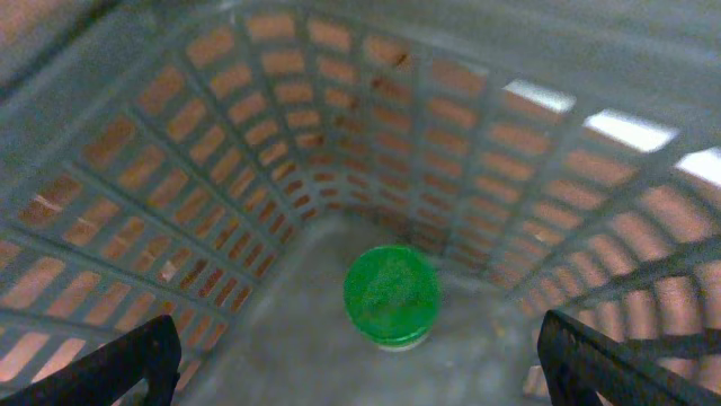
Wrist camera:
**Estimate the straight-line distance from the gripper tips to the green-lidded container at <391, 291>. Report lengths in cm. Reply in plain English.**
The distance from the fingertips to the green-lidded container at <391, 291> is 16.2 cm.

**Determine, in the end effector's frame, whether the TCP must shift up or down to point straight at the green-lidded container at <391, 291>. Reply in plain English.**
For pointing at the green-lidded container at <391, 291>, the required vertical shift in gripper coordinates is down.

